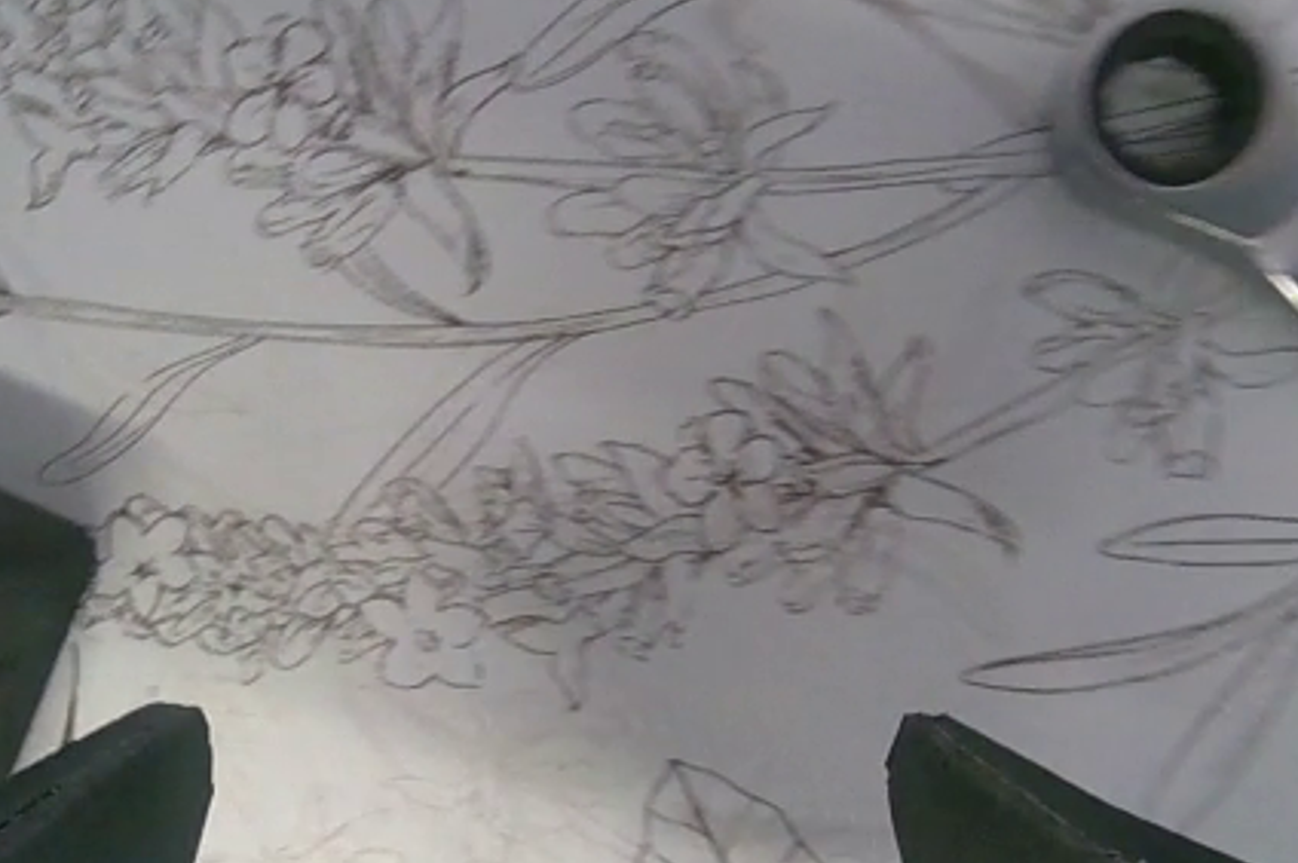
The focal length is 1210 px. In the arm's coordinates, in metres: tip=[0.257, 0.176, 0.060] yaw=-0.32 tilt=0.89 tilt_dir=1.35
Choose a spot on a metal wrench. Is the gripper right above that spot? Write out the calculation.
Metal wrench: pixel (1253, 197)
Spot straight below the gripper: (572, 705)
Error right in the image ≈ 0.103 m
Error up in the image ≈ 0.077 m
Image right, in the arm's axes = (cos(yaw), sin(yaw)) = (cos(-0.32), sin(-0.32)) = (0.949, -0.315)
Image up, in the arm's axes = (-sin(yaw), cos(yaw)) = (0.315, 0.949)
Move = error right · image right + error up · image up = 0.103 · (0.949, -0.315) + 0.077 · (0.315, 0.949) = (0.122, 0.041) m
New position = tip + move = (0.257, 0.176) + (0.122, 0.041) = (0.379, 0.217) m
Length of the move = √(0.122² + 0.041²) = 0.129 m
Lined up (within 0.02 m)? 0.129 ≥ 0.02, so no
